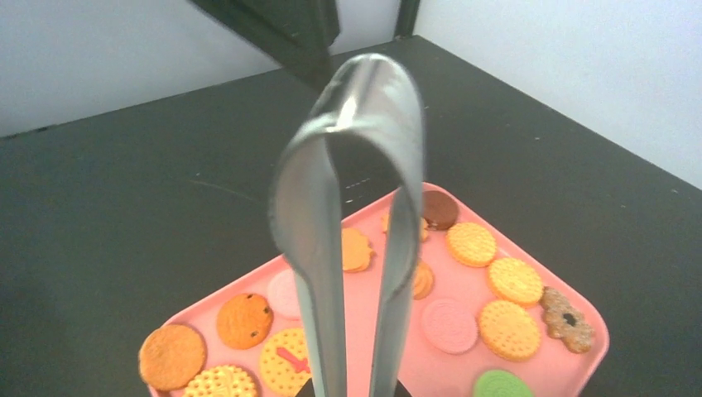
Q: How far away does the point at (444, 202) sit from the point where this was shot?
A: Roughly 358 millimetres.
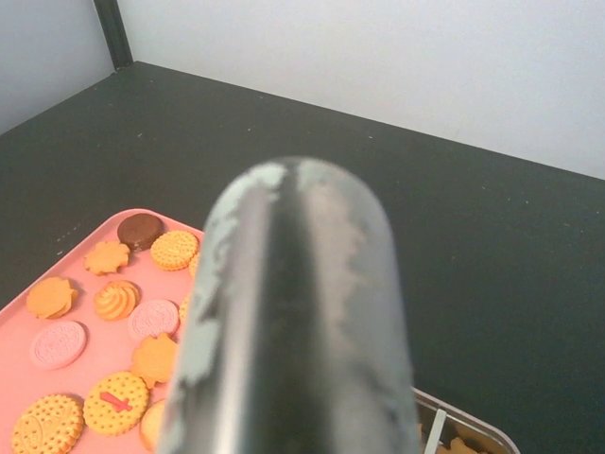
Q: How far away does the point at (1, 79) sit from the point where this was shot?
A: Roughly 591 millimetres.
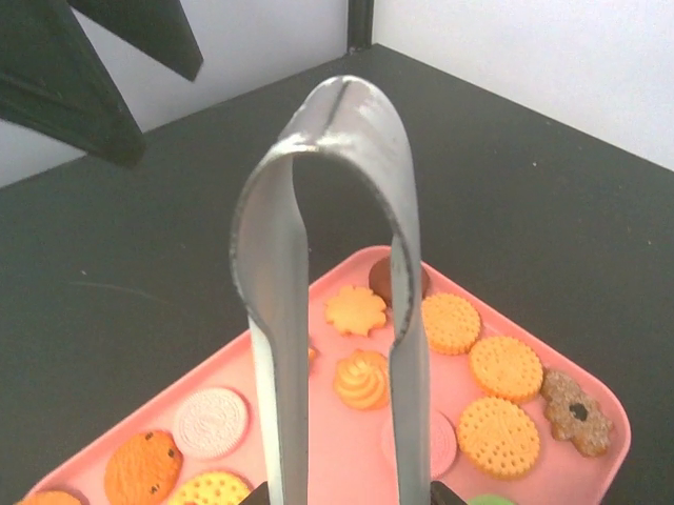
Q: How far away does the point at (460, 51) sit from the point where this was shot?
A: Roughly 617 millimetres.
